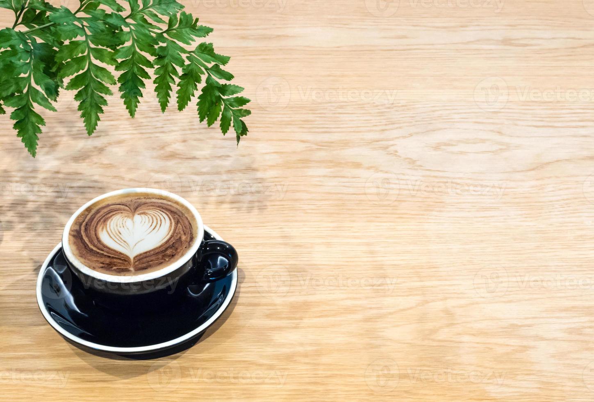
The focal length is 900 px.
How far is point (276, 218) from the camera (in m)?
0.773
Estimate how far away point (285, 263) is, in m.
0.736
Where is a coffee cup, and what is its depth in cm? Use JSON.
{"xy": [130, 241], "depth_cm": 63.8}
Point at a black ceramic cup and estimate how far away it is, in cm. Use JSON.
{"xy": [160, 279], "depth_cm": 62.2}
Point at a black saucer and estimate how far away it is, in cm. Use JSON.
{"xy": [129, 324], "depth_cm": 64.4}
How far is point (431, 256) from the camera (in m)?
0.747
